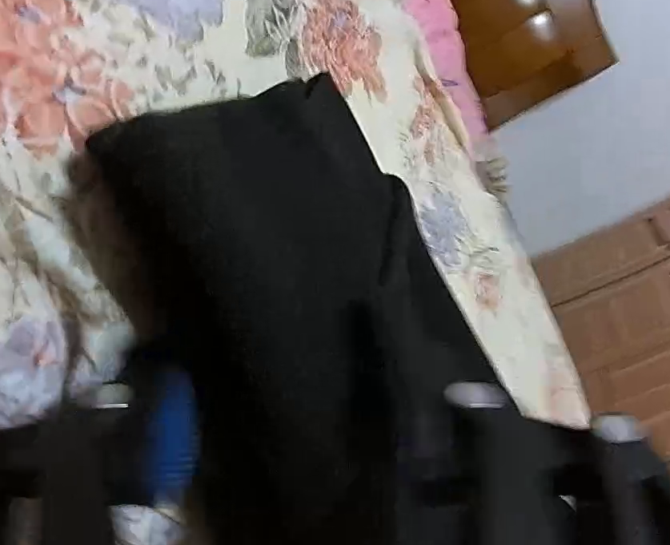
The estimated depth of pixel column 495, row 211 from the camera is 561 millimetres.
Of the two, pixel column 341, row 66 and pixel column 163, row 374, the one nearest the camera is pixel column 163, row 374.
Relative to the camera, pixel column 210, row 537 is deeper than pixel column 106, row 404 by 26 millimetres.
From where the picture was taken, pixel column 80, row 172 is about 89 millimetres away.
